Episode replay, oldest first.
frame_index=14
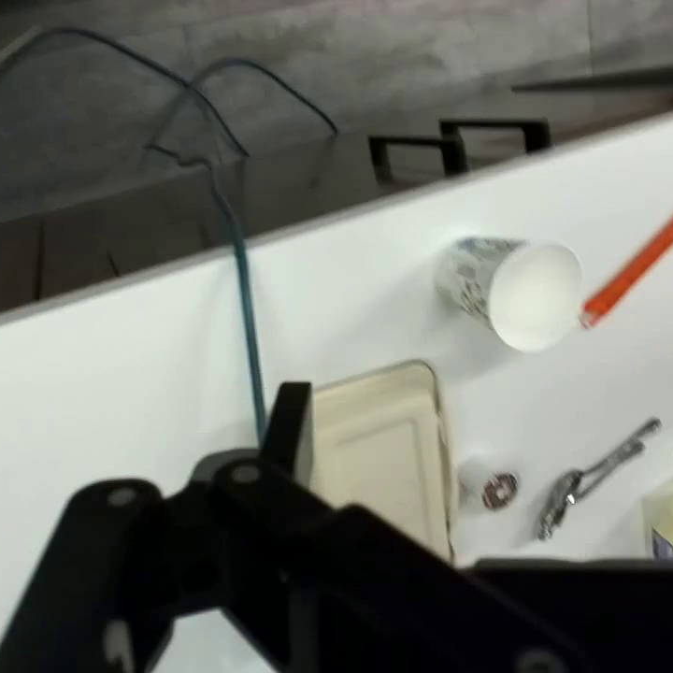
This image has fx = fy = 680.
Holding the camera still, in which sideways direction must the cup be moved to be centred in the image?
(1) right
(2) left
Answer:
(2) left
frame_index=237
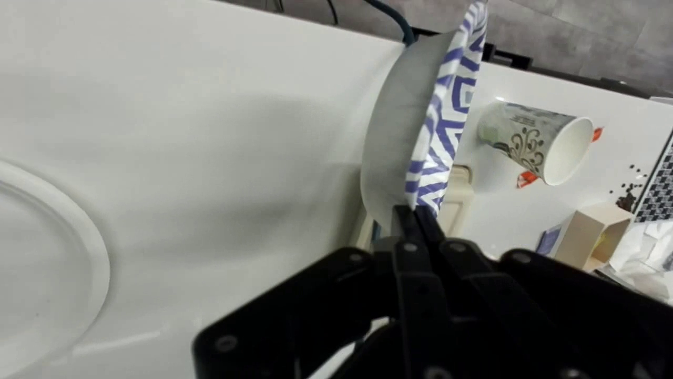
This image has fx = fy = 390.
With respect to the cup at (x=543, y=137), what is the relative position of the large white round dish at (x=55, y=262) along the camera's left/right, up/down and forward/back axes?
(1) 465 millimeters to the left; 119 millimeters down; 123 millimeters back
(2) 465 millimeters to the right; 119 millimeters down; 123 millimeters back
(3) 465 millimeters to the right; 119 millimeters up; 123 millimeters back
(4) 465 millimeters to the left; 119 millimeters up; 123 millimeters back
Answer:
(1) 465 millimeters to the left; 119 millimeters down; 123 millimeters back
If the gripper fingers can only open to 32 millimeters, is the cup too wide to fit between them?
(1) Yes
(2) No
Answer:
(1) Yes
